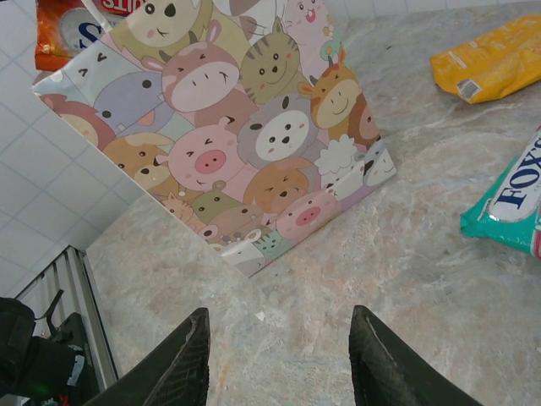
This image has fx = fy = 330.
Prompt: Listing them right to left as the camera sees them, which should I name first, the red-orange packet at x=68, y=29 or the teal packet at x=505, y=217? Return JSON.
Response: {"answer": "the teal packet"}

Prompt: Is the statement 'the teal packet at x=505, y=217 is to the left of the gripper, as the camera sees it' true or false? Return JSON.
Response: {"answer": "false"}

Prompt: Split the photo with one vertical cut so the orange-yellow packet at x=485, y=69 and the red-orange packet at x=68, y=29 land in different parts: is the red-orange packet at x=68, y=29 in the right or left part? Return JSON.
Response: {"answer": "left"}

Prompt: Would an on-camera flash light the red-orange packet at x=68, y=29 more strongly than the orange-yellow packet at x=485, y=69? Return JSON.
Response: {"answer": "yes"}

